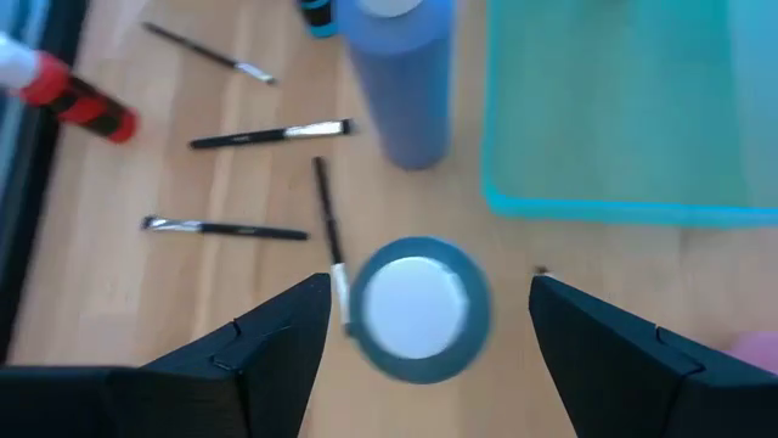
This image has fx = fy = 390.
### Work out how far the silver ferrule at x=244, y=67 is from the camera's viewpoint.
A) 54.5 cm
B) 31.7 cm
B) 31.7 cm

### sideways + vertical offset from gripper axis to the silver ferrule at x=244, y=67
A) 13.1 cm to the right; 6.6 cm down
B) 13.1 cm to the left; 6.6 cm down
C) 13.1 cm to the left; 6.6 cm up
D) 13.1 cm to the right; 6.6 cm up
C) 13.1 cm to the left; 6.6 cm up

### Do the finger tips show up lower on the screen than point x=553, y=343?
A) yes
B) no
B) no

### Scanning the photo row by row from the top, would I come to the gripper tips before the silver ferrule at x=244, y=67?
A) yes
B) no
B) no

